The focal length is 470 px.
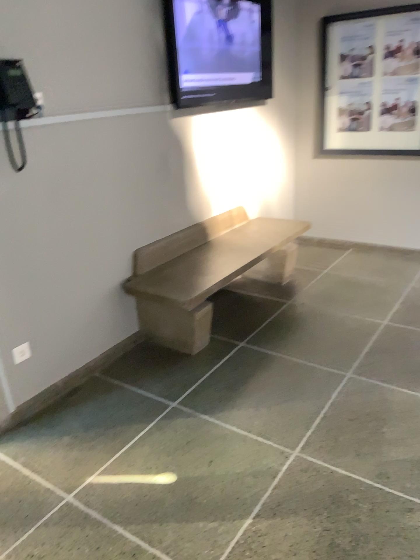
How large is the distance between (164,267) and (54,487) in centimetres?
150

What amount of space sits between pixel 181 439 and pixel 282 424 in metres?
0.48

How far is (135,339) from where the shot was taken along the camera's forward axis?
3021 millimetres

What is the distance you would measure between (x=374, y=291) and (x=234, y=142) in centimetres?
158

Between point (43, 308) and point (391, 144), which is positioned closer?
point (43, 308)

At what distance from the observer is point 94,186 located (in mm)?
2578

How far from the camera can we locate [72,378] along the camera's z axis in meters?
2.66

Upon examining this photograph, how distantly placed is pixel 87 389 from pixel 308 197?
291 centimetres

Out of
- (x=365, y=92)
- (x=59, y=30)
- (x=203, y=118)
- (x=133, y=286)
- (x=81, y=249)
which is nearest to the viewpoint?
(x=59, y=30)

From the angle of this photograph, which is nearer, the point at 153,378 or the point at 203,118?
the point at 153,378

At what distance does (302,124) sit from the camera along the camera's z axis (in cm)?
432

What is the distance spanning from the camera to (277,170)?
4375mm

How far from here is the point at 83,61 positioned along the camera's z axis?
7.81 feet

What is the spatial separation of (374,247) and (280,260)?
45.6 inches

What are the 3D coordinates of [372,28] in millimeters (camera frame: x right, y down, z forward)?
(1289, -2001, 3750)

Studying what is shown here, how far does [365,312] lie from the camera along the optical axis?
10.6 feet

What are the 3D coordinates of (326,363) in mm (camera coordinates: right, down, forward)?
(665, 490, 2705)

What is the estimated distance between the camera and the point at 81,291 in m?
2.63

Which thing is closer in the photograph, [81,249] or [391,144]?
[81,249]

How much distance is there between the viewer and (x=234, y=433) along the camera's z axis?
220 cm

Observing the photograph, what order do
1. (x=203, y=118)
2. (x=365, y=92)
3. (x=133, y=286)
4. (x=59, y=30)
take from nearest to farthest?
(x=59, y=30), (x=133, y=286), (x=203, y=118), (x=365, y=92)

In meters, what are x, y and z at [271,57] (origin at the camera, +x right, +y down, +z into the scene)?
(0.51, -1.89, 3.99)

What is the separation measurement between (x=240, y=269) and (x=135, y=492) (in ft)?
4.91
